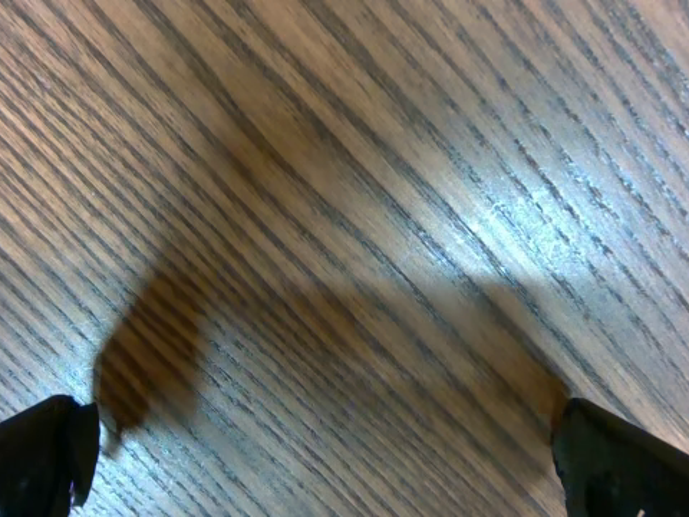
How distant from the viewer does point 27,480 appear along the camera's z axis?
3.05 inches

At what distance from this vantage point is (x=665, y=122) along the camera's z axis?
0.087m

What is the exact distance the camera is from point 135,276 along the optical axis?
0.090m

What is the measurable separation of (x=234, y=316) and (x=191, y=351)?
1.2cm

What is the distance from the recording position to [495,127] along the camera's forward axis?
3.39 inches

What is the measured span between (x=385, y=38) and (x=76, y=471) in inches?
4.08

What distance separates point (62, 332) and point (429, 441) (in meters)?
0.080

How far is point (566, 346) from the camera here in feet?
0.314

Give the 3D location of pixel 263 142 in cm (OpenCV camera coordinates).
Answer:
(-1.5, -2.1, 8.5)

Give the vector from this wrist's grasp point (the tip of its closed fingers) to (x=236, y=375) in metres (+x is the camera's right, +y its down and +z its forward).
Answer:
(-0.015, -0.010, 0.000)

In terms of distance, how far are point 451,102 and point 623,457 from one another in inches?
2.52

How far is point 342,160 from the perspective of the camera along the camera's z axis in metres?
0.086

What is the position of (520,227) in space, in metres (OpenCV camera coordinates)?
(0.033, -0.006, 0.090)

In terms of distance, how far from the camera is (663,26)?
84 millimetres

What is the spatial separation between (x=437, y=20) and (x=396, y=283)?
0.156 ft

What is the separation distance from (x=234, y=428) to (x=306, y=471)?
0.060 feet

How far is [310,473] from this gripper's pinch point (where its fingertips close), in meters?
0.014

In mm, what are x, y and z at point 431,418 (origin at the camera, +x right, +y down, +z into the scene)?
(18, 33, 99)

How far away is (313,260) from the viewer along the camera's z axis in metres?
0.090

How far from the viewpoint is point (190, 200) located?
0.286 feet

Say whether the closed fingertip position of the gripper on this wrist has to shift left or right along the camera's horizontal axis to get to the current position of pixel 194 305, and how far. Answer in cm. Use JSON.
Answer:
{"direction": "left", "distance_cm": 2.2}
